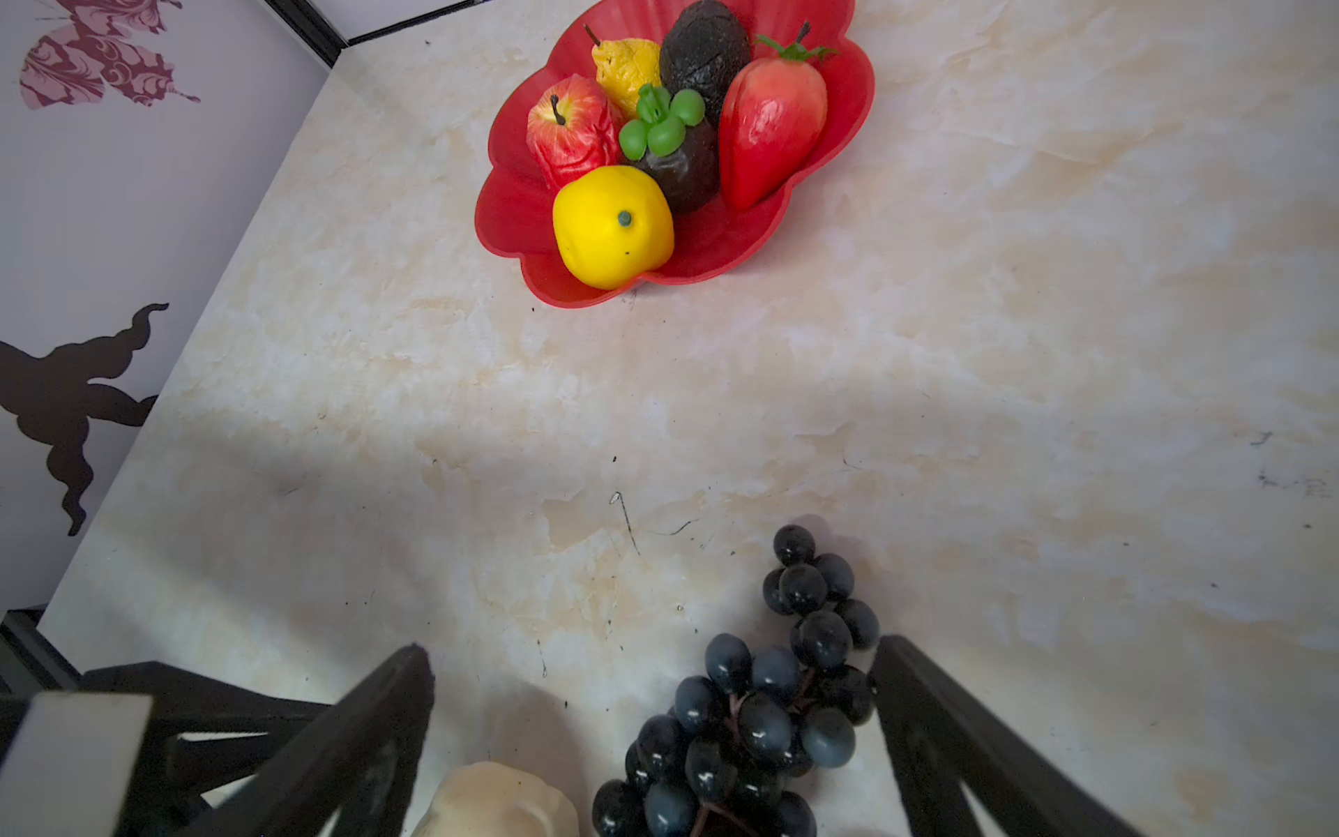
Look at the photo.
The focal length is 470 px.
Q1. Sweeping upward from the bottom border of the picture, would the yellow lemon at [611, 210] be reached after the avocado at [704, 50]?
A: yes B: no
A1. B: no

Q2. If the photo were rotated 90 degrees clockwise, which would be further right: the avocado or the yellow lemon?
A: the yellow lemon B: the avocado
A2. B: the avocado

